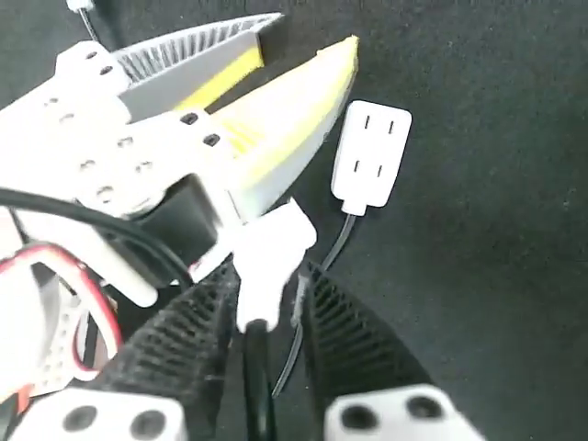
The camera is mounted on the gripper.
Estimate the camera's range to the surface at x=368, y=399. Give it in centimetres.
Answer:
7.8 cm
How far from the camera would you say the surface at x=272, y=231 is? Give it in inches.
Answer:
5.2 in
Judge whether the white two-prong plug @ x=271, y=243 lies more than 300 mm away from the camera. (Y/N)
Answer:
N
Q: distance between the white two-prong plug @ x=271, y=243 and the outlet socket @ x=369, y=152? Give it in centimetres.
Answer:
10.3 cm
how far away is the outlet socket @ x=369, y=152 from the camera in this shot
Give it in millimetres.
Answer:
212 mm
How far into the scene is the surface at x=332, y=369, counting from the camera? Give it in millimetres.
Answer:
87 mm
